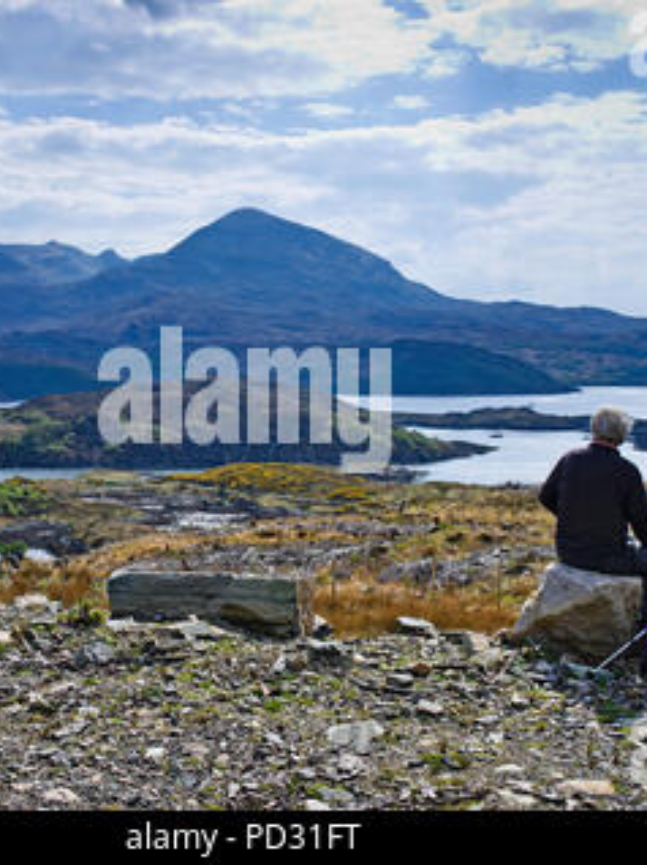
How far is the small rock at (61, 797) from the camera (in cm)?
713.1
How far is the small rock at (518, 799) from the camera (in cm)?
695.9
